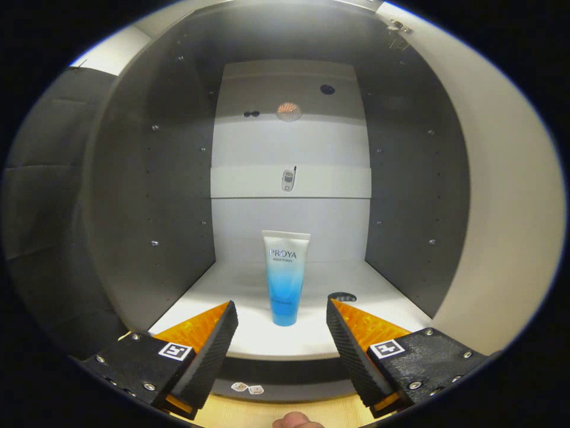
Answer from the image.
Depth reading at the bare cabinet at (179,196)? approximately 25.7 centimetres
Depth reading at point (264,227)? approximately 38.8 centimetres
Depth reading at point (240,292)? approximately 27.6 centimetres
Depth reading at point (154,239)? approximately 19.1 centimetres
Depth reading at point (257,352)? approximately 14.6 centimetres
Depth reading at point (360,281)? approximately 31.2 centimetres
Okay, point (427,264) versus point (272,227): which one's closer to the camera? point (427,264)
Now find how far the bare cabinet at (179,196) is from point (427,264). approximately 36.4 centimetres
